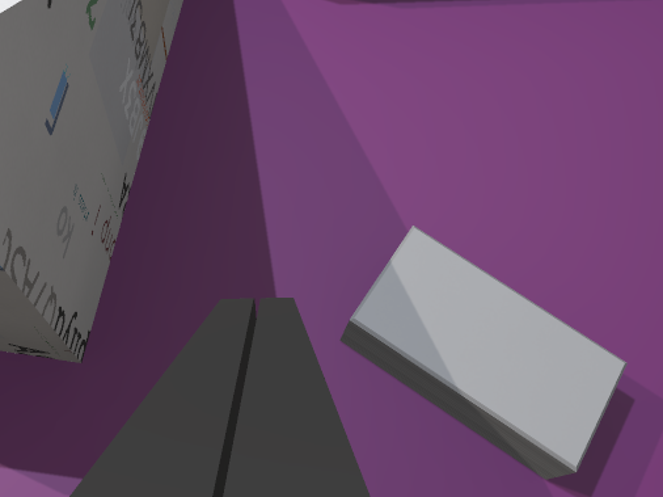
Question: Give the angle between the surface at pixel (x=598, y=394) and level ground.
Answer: 0 degrees

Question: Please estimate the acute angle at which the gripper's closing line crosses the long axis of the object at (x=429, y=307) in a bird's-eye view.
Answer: 34 degrees

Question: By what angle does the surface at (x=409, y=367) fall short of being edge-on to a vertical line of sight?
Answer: 1 degree

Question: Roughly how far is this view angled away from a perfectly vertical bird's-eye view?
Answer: 22 degrees

